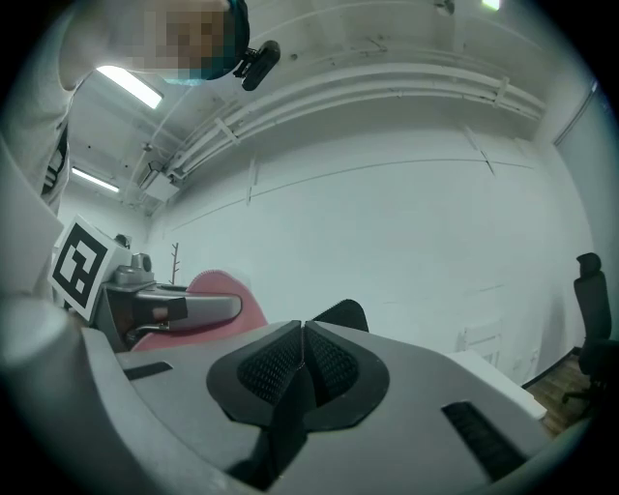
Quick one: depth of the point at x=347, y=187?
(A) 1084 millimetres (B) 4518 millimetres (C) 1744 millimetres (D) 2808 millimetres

A

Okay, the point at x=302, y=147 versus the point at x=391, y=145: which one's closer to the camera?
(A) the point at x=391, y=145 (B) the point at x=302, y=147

A

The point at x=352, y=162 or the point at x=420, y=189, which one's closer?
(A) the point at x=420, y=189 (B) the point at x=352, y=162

A

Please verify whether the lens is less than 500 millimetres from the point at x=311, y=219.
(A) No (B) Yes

A

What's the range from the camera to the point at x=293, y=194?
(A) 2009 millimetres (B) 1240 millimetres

B

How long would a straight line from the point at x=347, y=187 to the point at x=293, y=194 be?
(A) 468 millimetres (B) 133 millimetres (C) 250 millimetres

A

